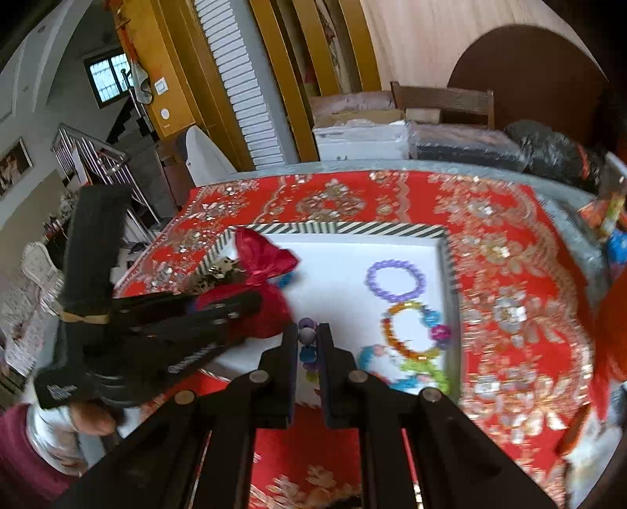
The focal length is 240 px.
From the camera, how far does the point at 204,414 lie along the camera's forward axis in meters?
0.062

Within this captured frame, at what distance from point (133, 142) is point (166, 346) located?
3.945 meters

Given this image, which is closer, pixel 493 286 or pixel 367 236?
pixel 493 286

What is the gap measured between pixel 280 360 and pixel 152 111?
1493mm

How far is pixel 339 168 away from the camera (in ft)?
1.709

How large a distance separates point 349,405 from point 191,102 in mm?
1281

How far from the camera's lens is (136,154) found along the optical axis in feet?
8.261

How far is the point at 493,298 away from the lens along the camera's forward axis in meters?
0.214

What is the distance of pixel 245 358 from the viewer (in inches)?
9.79

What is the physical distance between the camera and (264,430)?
19.0 centimetres

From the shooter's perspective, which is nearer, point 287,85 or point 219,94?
point 287,85

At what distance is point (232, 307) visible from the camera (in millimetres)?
164

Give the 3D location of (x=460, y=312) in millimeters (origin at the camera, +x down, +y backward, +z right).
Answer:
(42, -186, 146)

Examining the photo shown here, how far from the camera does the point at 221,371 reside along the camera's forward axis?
0.793 ft

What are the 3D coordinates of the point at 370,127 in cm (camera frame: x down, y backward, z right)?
(-35.8, -51.7, 17.3)

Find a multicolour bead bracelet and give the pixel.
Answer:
[307,344]

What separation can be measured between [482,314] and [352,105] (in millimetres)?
876

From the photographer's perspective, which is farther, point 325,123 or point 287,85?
point 287,85
